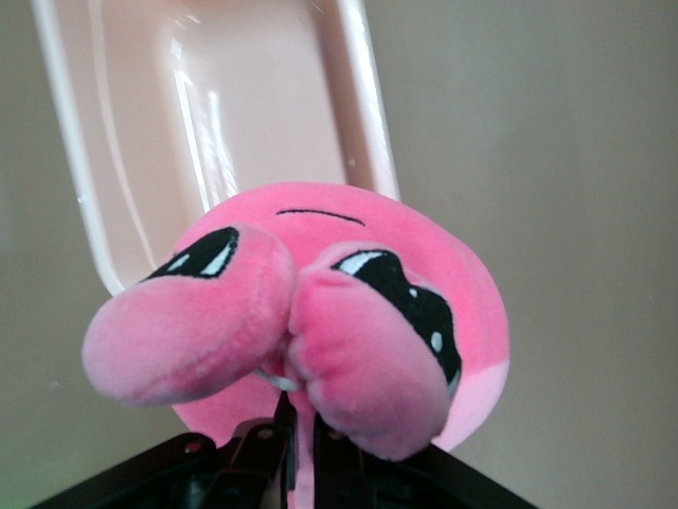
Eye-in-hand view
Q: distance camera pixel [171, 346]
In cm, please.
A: Pixel [171, 346] sits about 9.2 cm away.
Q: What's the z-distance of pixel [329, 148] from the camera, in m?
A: I'd estimate 0.432 m.
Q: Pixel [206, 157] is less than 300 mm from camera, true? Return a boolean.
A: False
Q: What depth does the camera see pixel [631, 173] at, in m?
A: 0.401 m.
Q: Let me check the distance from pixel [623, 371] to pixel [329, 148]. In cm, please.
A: Looks like 38.1 cm.
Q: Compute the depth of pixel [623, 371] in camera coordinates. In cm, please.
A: Roughly 41.7 cm.
